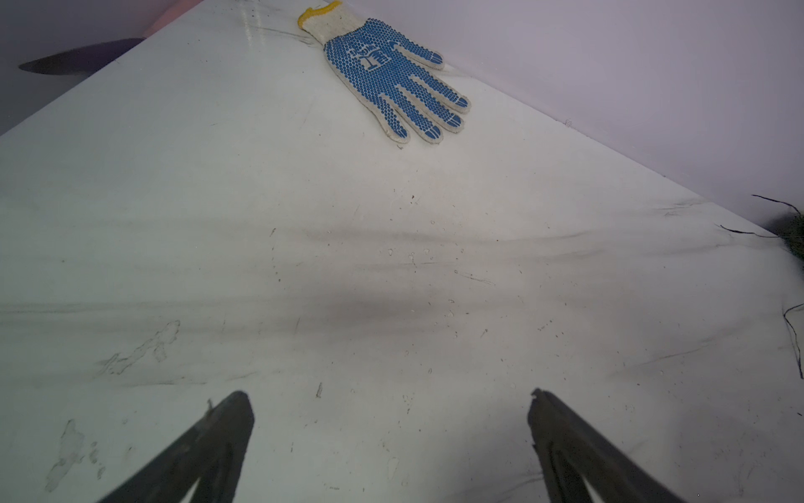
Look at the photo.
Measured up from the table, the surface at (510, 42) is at 4.2 cm.
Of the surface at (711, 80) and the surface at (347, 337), the surface at (347, 337) is lower.
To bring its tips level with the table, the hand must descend 11.4 cm.
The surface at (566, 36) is 7.2 cm above the table.
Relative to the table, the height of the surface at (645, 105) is 5.0 cm.
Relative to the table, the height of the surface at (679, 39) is 11.4 cm.
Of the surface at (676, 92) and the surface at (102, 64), the surface at (676, 92) is higher.
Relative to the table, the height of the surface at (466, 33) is 2.9 cm.
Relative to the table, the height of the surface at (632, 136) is 1.5 cm.
